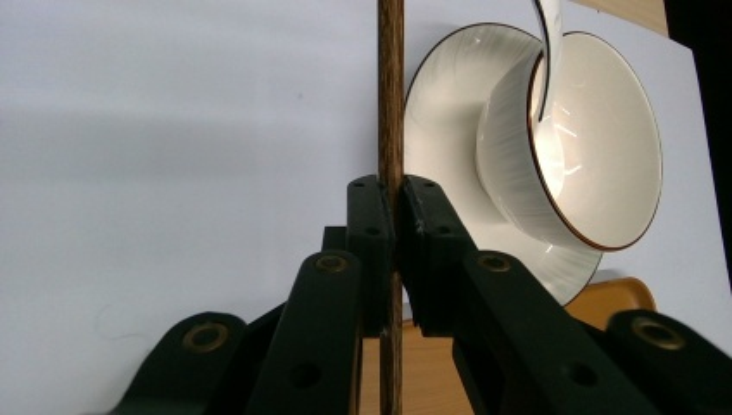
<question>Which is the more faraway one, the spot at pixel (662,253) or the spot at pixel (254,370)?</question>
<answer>The spot at pixel (662,253).</answer>
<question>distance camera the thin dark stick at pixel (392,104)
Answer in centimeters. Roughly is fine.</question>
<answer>10 centimeters.</answer>
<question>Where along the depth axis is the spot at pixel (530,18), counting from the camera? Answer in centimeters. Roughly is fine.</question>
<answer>29 centimeters.</answer>
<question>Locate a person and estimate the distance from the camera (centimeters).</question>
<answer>Not in frame.</answer>
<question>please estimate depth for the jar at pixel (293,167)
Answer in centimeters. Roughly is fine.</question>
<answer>Jar not found.</answer>
